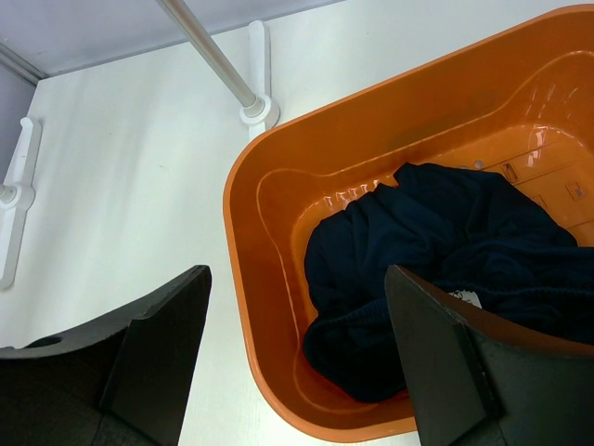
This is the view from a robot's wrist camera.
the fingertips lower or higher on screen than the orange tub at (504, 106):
lower
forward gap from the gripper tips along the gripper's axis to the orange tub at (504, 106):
26.6 cm
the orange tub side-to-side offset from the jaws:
22.2 cm to the right
